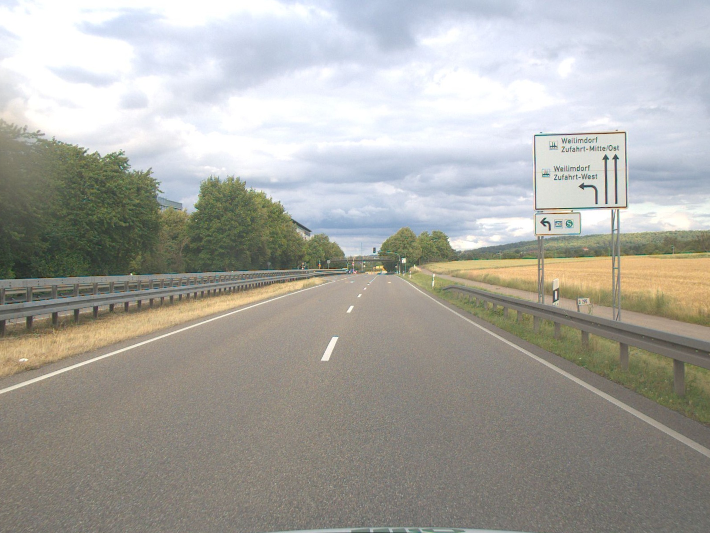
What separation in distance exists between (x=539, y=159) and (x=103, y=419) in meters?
15.0

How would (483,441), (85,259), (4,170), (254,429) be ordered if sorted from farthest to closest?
(85,259)
(4,170)
(254,429)
(483,441)

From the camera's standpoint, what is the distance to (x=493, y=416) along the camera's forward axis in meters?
7.28

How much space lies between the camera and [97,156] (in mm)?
53044

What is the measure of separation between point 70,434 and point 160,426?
79 centimetres

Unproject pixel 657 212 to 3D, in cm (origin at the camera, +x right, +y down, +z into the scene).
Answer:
(803, -137, 1882)

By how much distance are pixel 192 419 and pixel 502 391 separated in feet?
12.2

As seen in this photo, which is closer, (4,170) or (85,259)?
(4,170)

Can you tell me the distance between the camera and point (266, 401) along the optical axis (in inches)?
315

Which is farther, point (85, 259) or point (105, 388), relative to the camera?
point (85, 259)

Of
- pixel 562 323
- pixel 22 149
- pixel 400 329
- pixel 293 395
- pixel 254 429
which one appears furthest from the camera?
pixel 22 149

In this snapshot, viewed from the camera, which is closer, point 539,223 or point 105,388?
point 105,388

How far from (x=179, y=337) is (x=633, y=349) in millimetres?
8739

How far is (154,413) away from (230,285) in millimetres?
31832

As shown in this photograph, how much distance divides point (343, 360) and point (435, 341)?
334 centimetres

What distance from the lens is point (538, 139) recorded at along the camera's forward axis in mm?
19311

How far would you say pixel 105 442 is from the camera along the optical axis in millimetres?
6169

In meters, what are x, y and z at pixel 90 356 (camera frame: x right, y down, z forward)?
(-4.27, 1.38, 11.67)

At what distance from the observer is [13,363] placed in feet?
33.5

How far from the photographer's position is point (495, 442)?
620cm

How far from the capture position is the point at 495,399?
822 cm

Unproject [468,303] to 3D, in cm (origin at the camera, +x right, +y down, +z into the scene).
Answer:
(455, 142, 2864)

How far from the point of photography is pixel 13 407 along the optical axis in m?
7.53
